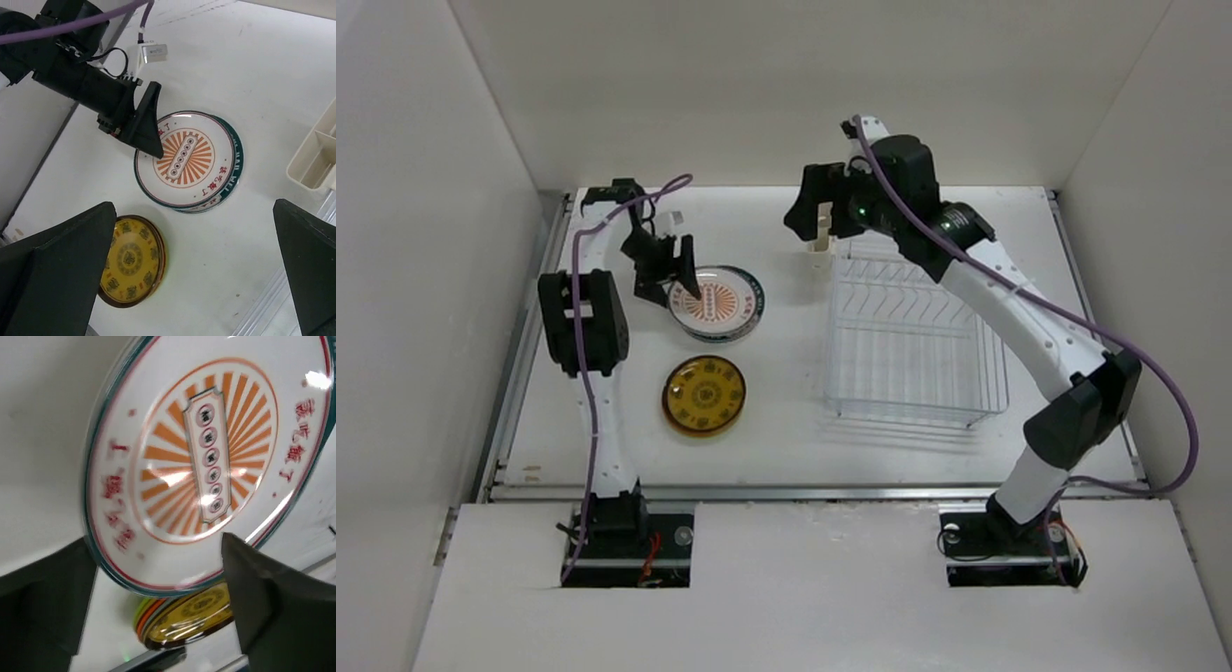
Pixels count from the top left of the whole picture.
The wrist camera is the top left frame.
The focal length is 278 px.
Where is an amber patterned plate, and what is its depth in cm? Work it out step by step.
Location: (129, 260)
Endpoints: (124, 306), (147, 220)
Span in the image = √((147 - 124)² + (306 - 220)²) = 89 px
Real span ≈ 14.3 cm
Depth = focal length × real span / span in the image = 278 × 14.3 / 89 = 44.7 cm
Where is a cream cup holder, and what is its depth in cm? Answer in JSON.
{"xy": [332, 147], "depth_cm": 29.8}
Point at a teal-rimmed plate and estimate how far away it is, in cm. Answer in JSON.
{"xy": [238, 154], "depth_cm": 46.7}
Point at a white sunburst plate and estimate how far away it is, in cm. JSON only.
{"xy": [182, 157], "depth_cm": 50.6}
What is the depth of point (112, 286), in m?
0.468
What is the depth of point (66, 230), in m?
0.101
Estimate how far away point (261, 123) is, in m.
0.472
